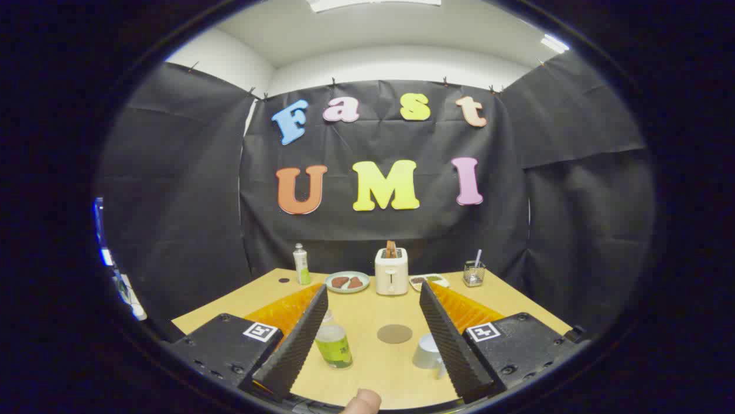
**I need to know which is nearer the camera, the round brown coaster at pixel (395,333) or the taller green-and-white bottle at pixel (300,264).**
the round brown coaster

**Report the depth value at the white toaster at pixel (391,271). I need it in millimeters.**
It's 662 mm away.

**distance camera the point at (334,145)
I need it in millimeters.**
The point at (334,145) sits about 1036 mm away.

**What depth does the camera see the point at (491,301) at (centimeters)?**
Roughly 47.3 cm from the viewpoint.

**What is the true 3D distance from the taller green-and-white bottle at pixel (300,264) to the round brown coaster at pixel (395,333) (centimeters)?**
Roughly 51.5 cm in a straight line.

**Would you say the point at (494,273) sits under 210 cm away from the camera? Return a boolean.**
True

